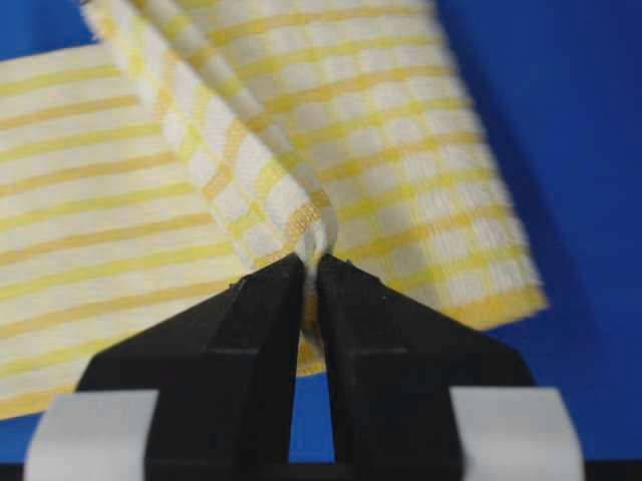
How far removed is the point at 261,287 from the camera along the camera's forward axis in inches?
4.53

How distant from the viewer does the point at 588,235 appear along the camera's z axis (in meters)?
0.226

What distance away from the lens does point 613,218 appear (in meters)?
0.227

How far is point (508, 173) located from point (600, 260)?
43 mm

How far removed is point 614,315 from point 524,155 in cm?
6.3

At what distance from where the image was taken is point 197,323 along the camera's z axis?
9.5 cm

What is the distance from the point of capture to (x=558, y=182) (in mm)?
231

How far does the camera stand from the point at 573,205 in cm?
22.9

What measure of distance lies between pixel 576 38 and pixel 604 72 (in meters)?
0.017

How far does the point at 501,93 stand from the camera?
241 mm

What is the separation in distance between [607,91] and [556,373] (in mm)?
105

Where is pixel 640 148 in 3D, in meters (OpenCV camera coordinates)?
(0.116, -0.036, 0.233)

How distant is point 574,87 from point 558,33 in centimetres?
2.3

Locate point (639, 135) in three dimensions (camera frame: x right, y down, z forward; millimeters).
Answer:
(116, -41, 234)

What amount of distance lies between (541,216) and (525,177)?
15mm

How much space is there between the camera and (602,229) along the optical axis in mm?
226

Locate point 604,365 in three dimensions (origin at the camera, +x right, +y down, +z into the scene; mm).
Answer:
(95, 38, 214)

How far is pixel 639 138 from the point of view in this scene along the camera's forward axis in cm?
23.3
